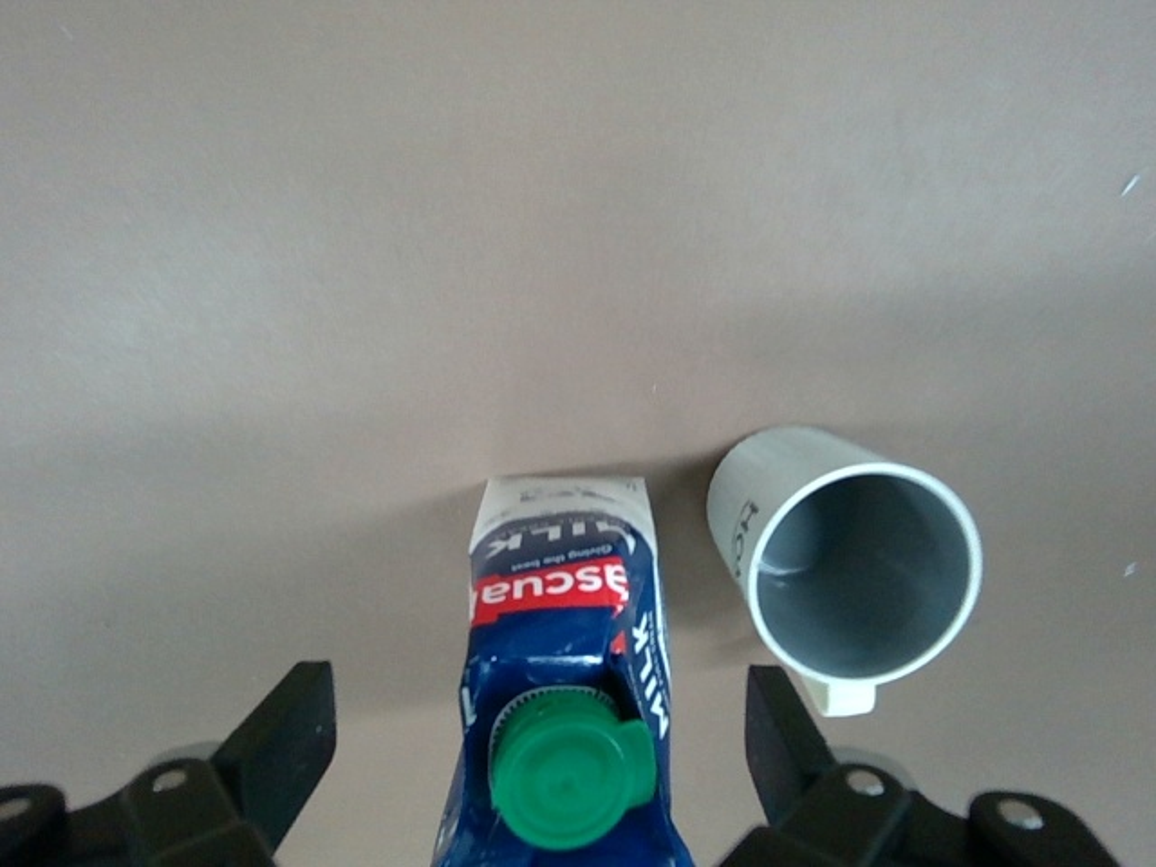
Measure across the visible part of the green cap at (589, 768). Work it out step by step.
Physical size ≈ 3.6 cm
Opposite edges: (488, 768), (656, 768)
Size in the image = 656 - 488 = 168 px
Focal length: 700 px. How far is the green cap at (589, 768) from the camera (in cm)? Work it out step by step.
Distance = focal length * physical size / size in the image = 700 * 3.6 / 168 = 15.0 cm
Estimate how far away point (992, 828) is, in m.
0.093
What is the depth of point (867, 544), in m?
0.318
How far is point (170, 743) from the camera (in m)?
0.360
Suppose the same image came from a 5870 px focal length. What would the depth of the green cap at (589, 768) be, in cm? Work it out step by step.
Distance = focal length * physical size / size in the image = 5870 * 3.6 / 168 = 125.8 cm
